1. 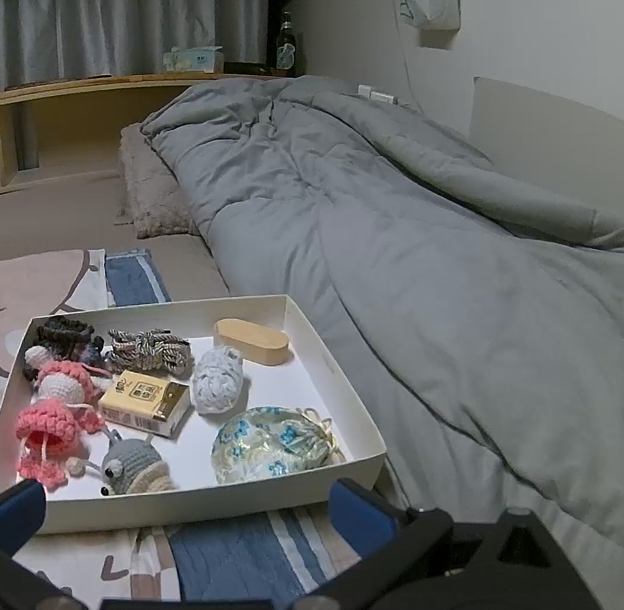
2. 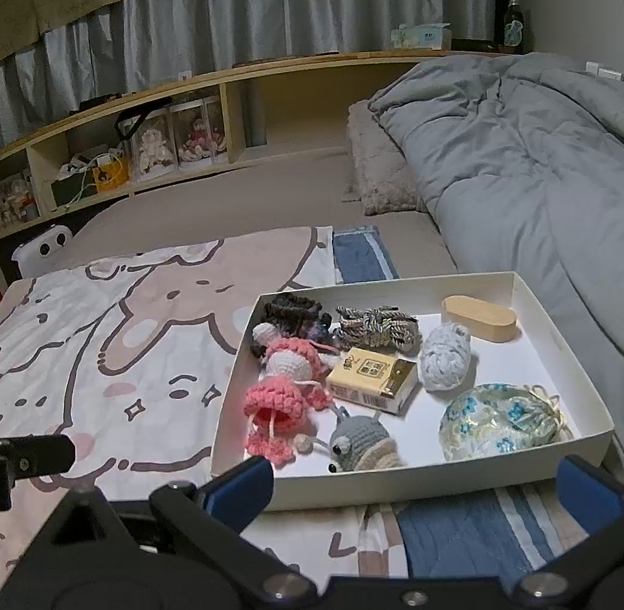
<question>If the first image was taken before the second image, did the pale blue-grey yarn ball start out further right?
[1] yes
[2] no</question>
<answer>2</answer>
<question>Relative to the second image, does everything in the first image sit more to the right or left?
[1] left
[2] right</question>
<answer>1</answer>
